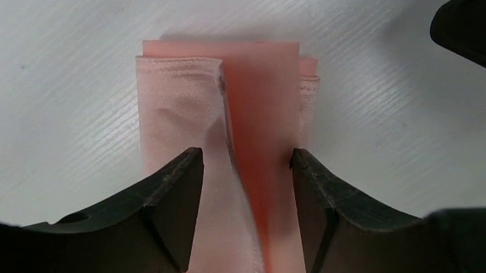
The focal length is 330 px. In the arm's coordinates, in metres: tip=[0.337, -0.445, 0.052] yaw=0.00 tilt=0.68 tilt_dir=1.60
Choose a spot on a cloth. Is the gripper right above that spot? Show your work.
Cloth: pixel (237, 100)
Where the gripper would land: (249, 141)
Error right in the image ≈ -0.005 m
Error up in the image ≈ 0.021 m
Image right, in the arm's axes = (cos(yaw), sin(yaw)) = (cos(0.00), sin(0.00)) = (1.000, 0.000)
Image up, in the arm's axes = (-sin(yaw), cos(yaw)) = (0.000, 1.000)
Move = error right × image right + error up × image up = -0.005 × (1.000, 0.000) + 0.021 × (0.000, 1.000) = (-0.005, 0.021) m
Target = tip + move = (0.337, -0.445) + (-0.005, 0.021) = (0.332, -0.424) m
Length of the move = √((-0.005)² + 0.021²) = 0.022 m
Lined up (within 0.02 m)? 0.022 ≥ 0.02, so no
